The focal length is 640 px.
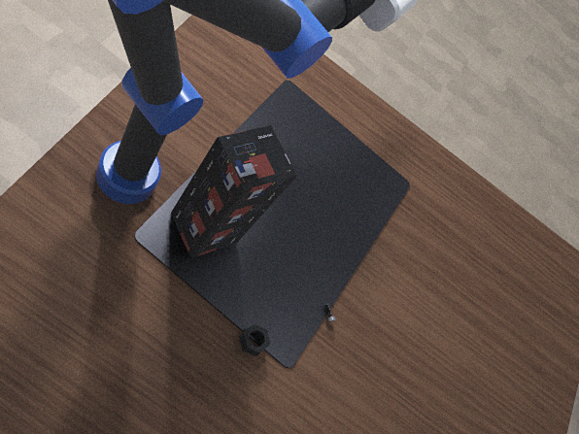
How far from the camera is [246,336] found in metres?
0.780

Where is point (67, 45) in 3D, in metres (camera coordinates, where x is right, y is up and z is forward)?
(-0.629, 0.488, 1.768)

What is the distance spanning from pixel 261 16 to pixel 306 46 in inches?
3.07

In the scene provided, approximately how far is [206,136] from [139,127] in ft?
0.723

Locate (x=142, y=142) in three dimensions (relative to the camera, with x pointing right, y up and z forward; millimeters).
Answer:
(-166, 85, 711)

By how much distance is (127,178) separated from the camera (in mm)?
780

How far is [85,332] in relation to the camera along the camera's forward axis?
71.9 cm

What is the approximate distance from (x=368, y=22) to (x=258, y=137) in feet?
0.625

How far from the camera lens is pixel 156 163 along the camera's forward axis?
2.665ft

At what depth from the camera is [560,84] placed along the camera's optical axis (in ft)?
8.840

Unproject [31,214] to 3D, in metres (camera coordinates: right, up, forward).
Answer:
(-0.311, 0.004, 0.750)

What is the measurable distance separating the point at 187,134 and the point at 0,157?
0.869 m

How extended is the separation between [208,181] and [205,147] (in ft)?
0.635

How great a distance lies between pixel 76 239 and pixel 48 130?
0.981m

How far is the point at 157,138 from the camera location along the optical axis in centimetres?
70.7

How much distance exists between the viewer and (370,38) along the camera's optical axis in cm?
232.6

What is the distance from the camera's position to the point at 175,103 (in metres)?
0.637

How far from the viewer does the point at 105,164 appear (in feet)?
2.561
